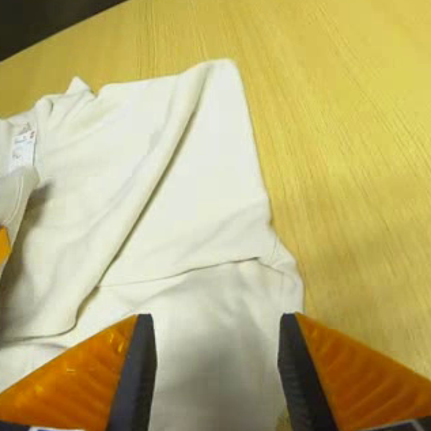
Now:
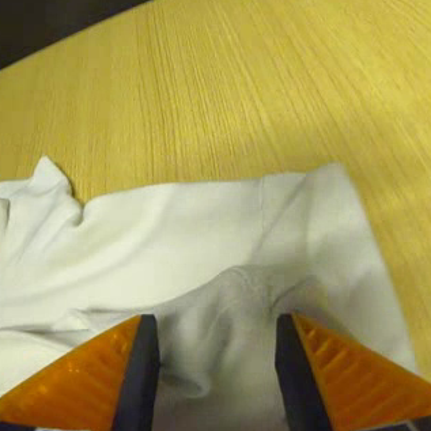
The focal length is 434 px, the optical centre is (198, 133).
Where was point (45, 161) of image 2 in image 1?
[75, 79]
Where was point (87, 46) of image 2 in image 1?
[106, 20]
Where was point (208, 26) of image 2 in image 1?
[181, 4]
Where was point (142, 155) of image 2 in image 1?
[134, 72]
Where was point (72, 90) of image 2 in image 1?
[95, 45]
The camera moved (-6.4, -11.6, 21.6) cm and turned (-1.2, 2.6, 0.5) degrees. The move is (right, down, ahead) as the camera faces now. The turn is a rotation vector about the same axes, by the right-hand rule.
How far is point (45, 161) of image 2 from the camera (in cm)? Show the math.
Match in image 1: (75, 79)
Lens distortion: too large to triangulate
Depth by eye ≈ 32.5 cm
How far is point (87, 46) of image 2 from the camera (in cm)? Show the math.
Match in image 1: (106, 20)
Lens distortion: too large to triangulate
Depth by eye ≈ 44.9 cm
